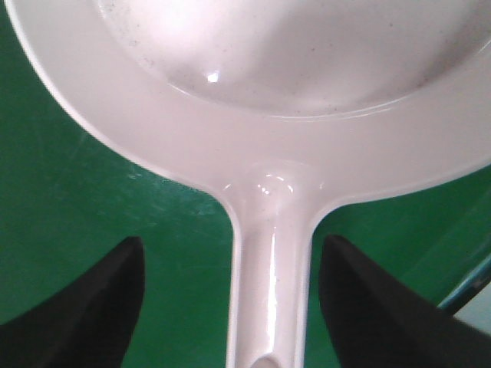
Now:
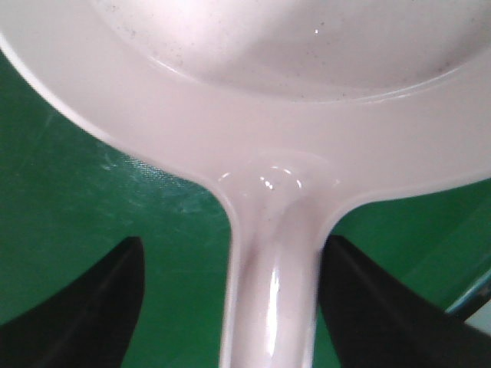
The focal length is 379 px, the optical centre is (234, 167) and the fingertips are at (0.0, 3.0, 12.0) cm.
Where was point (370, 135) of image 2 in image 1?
[356, 144]
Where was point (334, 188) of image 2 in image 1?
[320, 192]
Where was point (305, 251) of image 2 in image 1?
[296, 244]
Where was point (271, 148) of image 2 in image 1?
[269, 158]
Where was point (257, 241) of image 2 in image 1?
[255, 237]
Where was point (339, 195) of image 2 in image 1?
[324, 197]
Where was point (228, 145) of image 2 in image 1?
[232, 157]
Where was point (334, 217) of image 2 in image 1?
[318, 216]
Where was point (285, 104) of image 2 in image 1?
[285, 118]
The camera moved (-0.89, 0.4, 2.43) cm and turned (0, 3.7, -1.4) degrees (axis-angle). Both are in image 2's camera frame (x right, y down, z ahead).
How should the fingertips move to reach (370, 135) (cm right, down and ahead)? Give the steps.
Same point in image 1: (356, 144)
Lens distortion: small
Corrected for the turn = (356, 144) rotated by (0, -3.7, 1.4) degrees = (330, 147)
Shift in x = 330 − 370 = -40 px
Pixels from centre = 330 − 234 = 96 px
Depth = (focal length × move right − pixels from centre × move ahead) / shift = (379 × (-0.89) − 96 × 2.43) / (-40) = (-337.31 − 233.28) / (-40) = -570.59 / (-40) = 14.3 cm
Right of the camera = (x − centre x) × depth / focal length = (370 − 234) × 14.3 / 379 = 5.1 cm
Down from the camera = (y − centre y) × depth / focal length = (135 − 167) × 14.3 / 379 = -1.2 cm
From the fingertips = (right, down, depth) − fingertips = (5.1, -1.2, 14.3) − (0.0, 3.0, 12.0) = (5.1, -4.2, 2.3) cm
Is that point where the fingertips would close? no
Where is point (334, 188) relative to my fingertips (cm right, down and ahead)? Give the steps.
Same point in image 1: (320, 192)
Lens distortion: small
Corrected for the turn = (320, 192) rotated by (0, -3.7, 1.4) degrees = (294, 193)
Shift in x = 294 − 334 = -40 px
Pixels from centre = 294 − 234 = 60 px
Depth = (focal length × move right − pixels from centre × move ahead) / shift = (379 × (-0.89) − 60 × 2.43) / (-40) = (-337.31 − 145.8) / (-40) = -483.11 / (-40) = 12.1 cm
Right of the camera = (x − centre x) × depth / focal length = (334 − 234) × 12.1 / 379 = 3.2 cm
Down from the camera = (y − centre y) × depth / focal length = (188 − 167) × 12.1 / 379 = 0.7 cm
From the fingertips = (right, down, depth) − fingertips = (3.2, 0.7, 12.1) − (0.0, 3.0, 12.0) = (3.2, -2.3, 0.1) cm
Is that point where the fingertips would close? no
